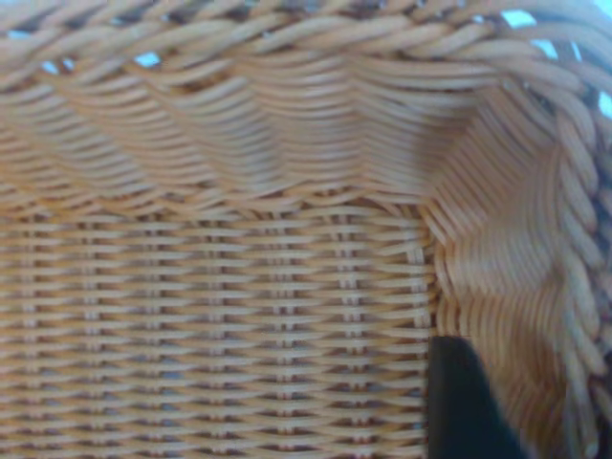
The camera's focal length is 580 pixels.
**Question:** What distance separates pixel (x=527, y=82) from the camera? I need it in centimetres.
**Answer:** The camera is 10.1cm from pixel (x=527, y=82).

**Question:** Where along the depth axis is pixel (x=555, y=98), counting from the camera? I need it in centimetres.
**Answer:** I'd say 9.8cm.

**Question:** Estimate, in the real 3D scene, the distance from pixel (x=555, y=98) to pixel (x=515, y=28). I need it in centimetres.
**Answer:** ~1.3cm

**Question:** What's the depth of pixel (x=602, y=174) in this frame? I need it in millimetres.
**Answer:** Roughly 95mm.

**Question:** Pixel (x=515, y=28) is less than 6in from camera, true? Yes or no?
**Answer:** Yes.

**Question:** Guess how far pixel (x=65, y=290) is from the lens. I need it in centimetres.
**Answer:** I'd estimate 20.8cm.

